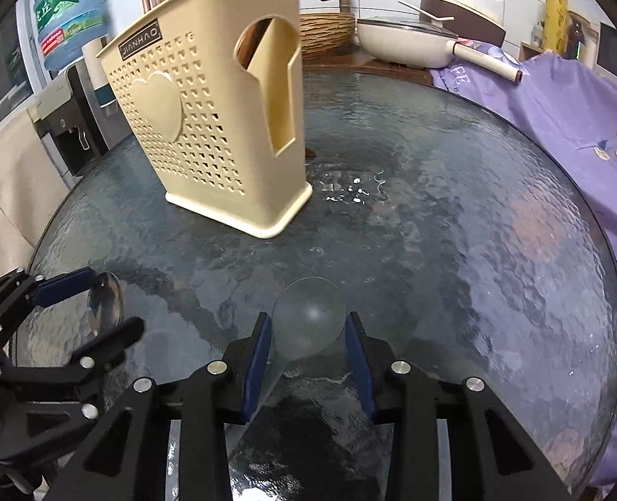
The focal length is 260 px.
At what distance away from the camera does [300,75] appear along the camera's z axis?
0.13 metres

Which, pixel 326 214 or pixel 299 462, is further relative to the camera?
pixel 326 214

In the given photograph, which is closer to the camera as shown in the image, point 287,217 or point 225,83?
point 225,83

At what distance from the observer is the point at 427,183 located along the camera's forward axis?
0.20 meters

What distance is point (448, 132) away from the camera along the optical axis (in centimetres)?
26.5

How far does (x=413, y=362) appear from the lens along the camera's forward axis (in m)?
0.12

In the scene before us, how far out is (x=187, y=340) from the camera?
0.13m

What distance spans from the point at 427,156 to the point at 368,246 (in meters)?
0.14

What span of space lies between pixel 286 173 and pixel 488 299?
0.506 ft

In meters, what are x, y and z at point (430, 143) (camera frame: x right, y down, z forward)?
(0.137, -0.120, 0.246)

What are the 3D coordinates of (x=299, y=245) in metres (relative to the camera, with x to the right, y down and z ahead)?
(-0.006, -0.003, 0.170)

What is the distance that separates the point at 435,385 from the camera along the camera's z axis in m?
0.07

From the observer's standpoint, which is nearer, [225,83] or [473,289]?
[225,83]

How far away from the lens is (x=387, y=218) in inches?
7.04

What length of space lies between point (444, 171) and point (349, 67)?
46.5 cm

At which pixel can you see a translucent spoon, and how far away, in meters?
(309, 317), 0.133 meters

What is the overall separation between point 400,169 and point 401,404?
20.2cm

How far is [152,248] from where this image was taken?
181mm
